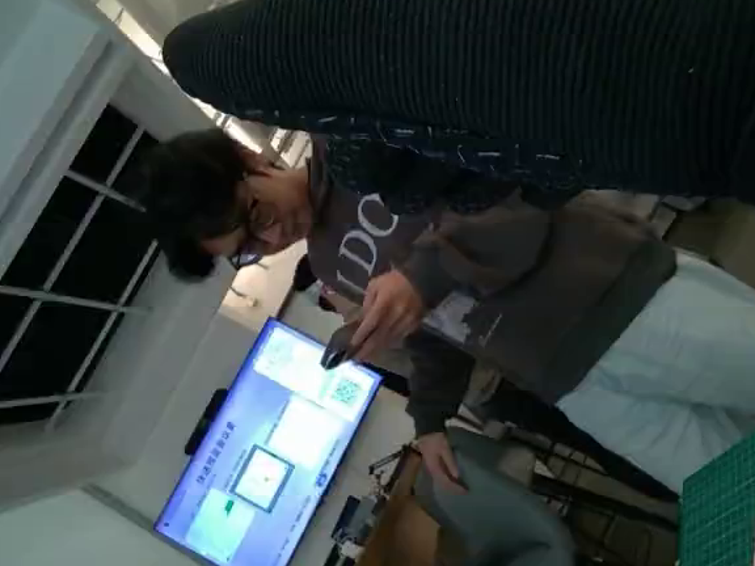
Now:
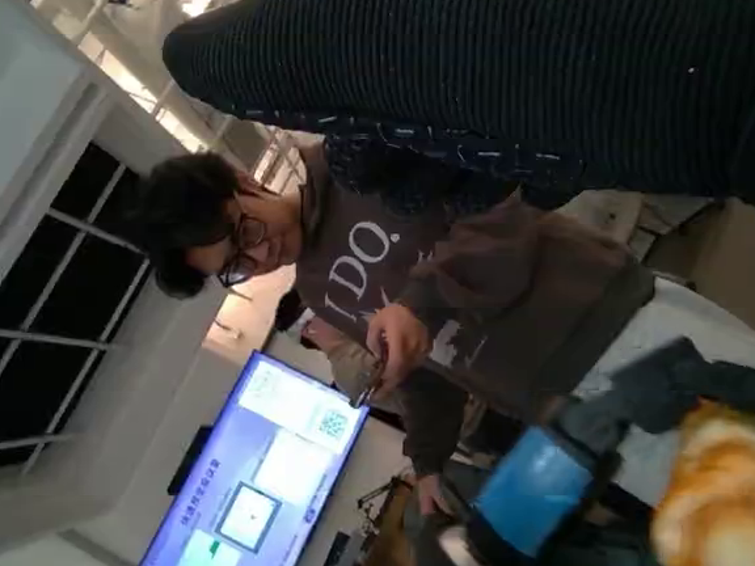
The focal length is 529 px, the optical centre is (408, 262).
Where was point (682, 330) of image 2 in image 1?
[710, 307]
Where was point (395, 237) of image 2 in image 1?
hidden
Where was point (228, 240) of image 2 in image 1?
moved
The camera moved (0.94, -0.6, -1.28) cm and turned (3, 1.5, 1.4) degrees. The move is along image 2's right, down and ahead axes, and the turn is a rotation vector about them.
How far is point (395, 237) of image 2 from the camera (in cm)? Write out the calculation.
Match in image 1: hidden, so can't triangulate
Depth by eye ≈ 70.2 cm
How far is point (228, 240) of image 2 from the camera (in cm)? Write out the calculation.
Match in image 1: it moved, so can't triangulate
Depth by eye ≈ 67.2 cm
